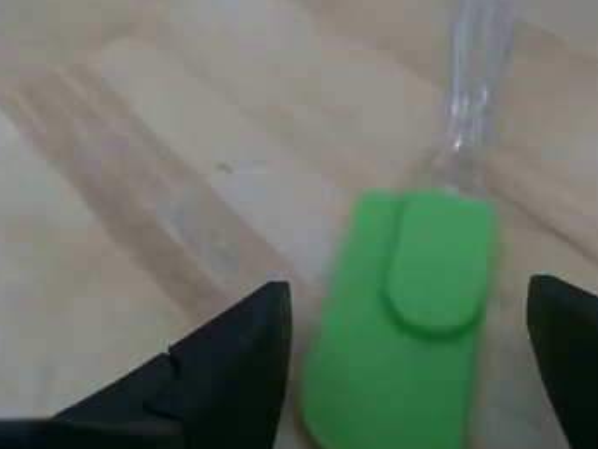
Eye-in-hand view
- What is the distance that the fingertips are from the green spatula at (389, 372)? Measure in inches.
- 0.6 in
